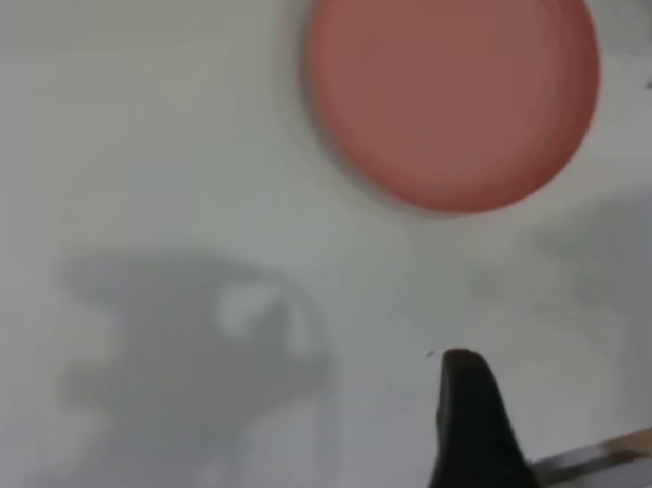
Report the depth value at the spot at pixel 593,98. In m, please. 0.440 m
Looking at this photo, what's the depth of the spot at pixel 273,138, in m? 0.416 m
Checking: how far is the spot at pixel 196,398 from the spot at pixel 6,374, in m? 0.107 m
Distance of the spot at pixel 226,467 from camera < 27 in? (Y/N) Y
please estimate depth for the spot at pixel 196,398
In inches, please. 15.6 in
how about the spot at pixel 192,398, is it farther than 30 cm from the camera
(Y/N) Y
